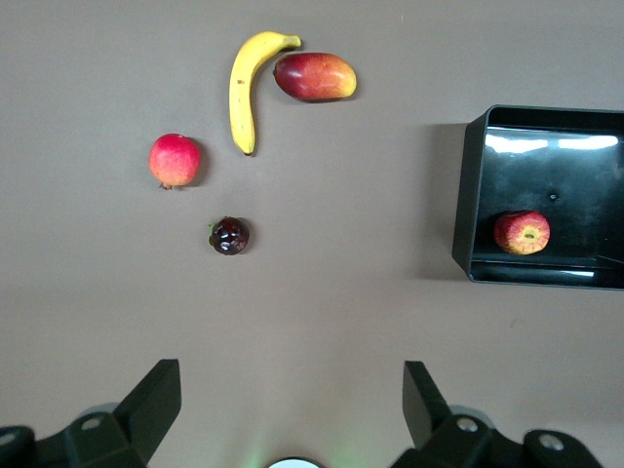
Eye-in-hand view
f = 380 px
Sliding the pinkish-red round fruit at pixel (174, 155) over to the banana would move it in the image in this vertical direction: up.
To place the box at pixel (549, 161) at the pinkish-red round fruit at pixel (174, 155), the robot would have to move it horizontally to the left in the image.
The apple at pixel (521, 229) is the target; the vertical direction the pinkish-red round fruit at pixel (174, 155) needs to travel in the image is down.
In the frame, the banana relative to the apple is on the left.
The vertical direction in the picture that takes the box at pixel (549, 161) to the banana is up.
